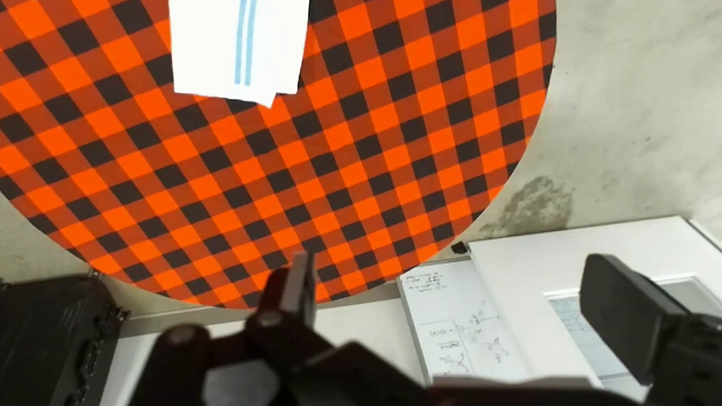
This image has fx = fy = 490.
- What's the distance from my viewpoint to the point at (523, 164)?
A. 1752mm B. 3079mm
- A.
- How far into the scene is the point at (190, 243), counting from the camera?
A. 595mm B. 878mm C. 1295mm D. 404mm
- B.
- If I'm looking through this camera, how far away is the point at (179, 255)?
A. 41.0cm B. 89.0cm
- B.
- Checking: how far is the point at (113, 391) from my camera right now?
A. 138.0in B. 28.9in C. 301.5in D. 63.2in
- D.
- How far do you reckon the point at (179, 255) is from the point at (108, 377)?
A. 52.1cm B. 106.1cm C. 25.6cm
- B.
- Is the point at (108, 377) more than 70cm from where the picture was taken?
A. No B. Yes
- B.
